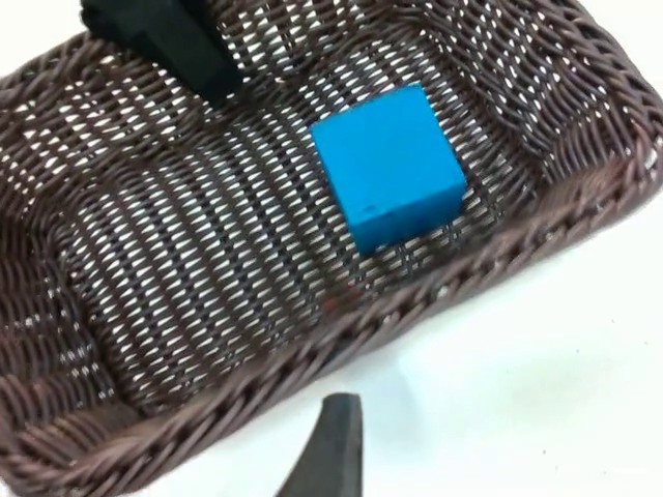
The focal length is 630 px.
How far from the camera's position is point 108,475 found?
22.3 centimetres

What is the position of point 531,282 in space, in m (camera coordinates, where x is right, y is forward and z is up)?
(0.115, 0.360, -0.009)

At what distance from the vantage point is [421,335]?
0.352 meters

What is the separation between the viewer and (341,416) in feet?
0.341

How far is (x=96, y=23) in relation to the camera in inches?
10.38

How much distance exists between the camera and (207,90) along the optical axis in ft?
1.060

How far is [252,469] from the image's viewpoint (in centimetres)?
34.1

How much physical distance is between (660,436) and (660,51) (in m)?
0.230

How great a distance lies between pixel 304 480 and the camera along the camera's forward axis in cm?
8.3

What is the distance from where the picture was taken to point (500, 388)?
1.102ft

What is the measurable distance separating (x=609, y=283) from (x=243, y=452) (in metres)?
0.223

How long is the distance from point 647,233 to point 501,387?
0.126 meters

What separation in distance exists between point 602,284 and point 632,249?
0.029 m

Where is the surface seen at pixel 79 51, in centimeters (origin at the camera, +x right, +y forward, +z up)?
(-12.5, 31.7, 10.7)

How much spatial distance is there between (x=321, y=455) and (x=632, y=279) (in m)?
0.314

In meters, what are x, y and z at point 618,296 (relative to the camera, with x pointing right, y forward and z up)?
(0.159, 0.351, -0.017)

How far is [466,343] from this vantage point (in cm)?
34.8
